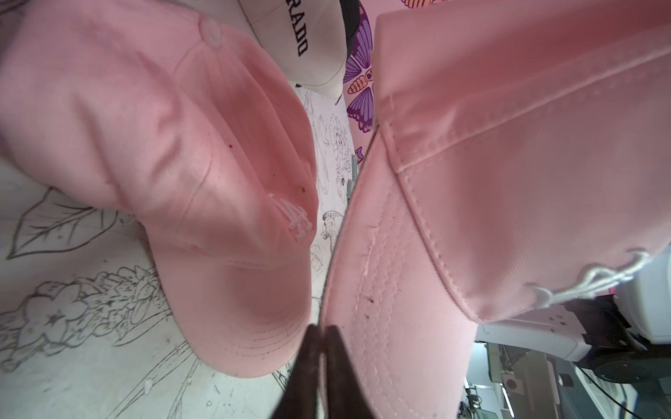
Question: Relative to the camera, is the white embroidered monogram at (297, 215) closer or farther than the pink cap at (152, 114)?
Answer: Farther

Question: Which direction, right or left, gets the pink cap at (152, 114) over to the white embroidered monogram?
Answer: Right

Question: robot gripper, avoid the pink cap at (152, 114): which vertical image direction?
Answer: Down

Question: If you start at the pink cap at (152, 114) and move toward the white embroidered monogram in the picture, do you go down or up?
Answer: Down

